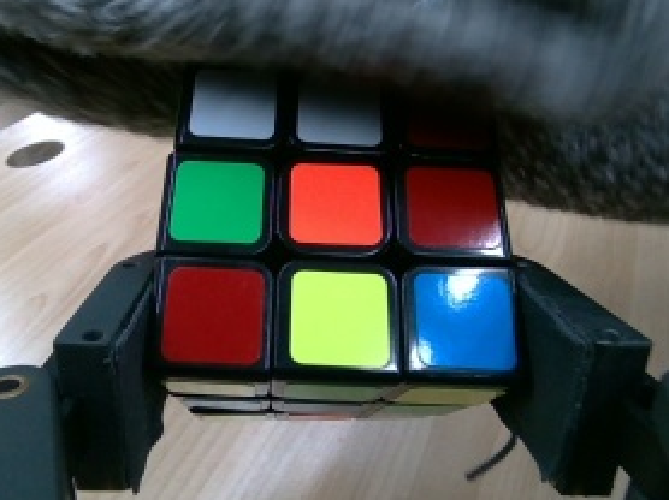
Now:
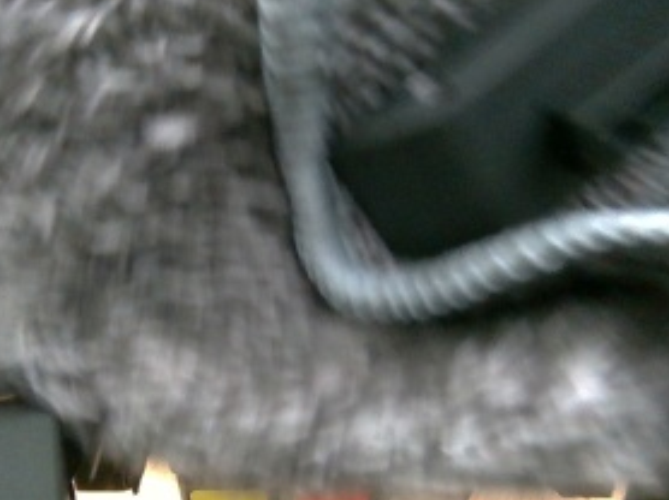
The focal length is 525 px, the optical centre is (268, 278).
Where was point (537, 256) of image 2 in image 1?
moved
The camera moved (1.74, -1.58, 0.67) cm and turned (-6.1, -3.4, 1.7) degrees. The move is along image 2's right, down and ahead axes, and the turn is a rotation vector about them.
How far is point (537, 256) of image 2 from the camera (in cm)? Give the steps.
Same point in image 1: it moved, so can't triangulate
Estimated depth ≈ 5.7 cm
